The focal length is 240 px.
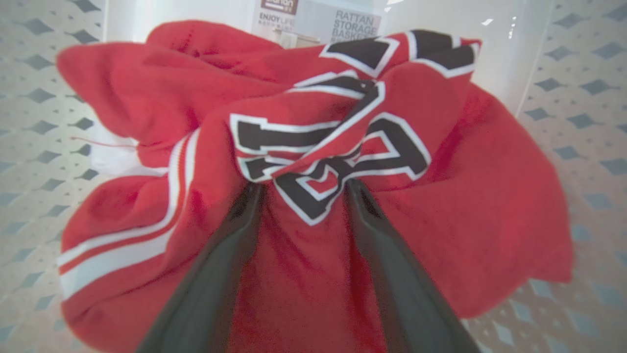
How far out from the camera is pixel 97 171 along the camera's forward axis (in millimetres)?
119

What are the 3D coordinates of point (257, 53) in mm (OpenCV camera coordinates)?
(-24, -49, 101)

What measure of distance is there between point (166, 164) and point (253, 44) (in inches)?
2.66

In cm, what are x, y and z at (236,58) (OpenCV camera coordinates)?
(-3.3, -4.7, 10.1)

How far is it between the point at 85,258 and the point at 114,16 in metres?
0.11

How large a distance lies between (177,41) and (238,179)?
6.6 cm

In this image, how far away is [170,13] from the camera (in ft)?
0.36

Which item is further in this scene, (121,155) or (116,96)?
(121,155)

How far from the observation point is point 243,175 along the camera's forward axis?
0.10 meters

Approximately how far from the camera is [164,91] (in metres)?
0.09

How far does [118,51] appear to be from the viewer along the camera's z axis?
90 mm

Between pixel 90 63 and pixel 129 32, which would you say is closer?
pixel 90 63

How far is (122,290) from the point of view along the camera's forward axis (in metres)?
0.09

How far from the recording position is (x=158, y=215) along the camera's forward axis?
0.336 feet

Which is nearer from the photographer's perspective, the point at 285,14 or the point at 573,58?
the point at 573,58

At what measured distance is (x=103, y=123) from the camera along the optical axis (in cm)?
9.7

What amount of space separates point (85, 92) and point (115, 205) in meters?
0.05

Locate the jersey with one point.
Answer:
(441, 196)
